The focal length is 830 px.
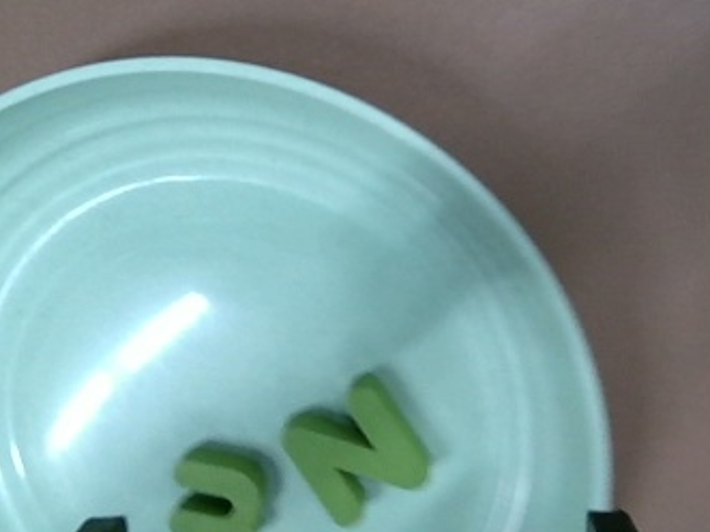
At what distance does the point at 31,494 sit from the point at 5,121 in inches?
4.23

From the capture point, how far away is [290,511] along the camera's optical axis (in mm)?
231

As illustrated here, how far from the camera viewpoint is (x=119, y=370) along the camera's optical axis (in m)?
0.229

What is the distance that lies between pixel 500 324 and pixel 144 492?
111 mm

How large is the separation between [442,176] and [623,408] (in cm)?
8.3

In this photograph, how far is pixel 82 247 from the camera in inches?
8.70

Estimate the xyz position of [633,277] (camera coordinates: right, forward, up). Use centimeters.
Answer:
(7.1, 20.6, -0.3)

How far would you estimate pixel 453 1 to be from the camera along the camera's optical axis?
0.198 m

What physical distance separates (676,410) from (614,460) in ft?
0.069

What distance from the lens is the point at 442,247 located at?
0.656ft

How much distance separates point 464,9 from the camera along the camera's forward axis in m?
0.198

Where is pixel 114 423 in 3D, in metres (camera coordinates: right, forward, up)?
(-0.065, 0.233, -0.043)

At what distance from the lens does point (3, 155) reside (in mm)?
206

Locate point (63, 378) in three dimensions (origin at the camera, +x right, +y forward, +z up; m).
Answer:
(-0.078, 0.232, -0.030)

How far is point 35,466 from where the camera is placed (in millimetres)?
239

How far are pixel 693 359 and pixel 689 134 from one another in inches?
2.29

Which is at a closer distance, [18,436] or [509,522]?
[509,522]

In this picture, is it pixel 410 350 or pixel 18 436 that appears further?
pixel 18 436

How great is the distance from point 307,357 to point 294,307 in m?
0.014

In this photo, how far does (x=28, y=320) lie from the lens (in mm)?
228
